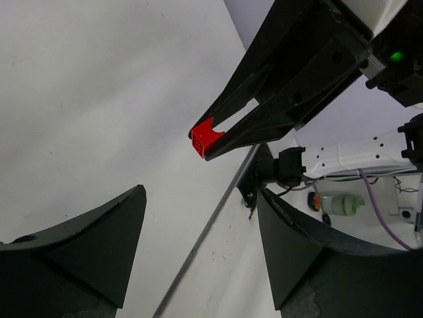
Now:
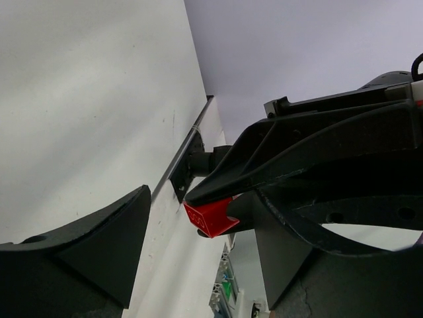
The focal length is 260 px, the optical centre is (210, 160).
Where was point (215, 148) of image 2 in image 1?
[280, 153]
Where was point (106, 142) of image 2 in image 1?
[173, 157]
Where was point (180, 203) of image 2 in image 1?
[252, 209]
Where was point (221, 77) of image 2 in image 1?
hidden
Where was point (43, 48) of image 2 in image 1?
[118, 91]
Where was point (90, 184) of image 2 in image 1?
[162, 191]
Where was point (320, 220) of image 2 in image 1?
moved
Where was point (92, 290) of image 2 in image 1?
on the gripper
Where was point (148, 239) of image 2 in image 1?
[220, 241]
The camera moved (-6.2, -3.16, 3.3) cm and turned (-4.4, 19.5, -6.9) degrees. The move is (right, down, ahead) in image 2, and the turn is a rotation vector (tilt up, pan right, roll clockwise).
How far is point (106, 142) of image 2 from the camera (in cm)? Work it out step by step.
In image 1: (173, 157)
Lens distortion: small
Corrected for the turn = (173, 157) rotated by (4.4, -19.5, 6.9) degrees = (76, 125)
Shift in x = 76 - 106 = -30 px
Pixels from centre = 76 - 210 = -134 px
Depth = (focal length × move right - pixels from centre × move ahead) / shift = (260 × (-6.2) - (-134) × 3.3) / (-30) = (-1612 - (-442.2)) / (-30) = -1169.8 / (-30) = 39.0 cm
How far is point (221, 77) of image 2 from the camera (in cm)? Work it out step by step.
In image 1: hidden, so can't triangulate
Estimated depth ≈ 78.7 cm
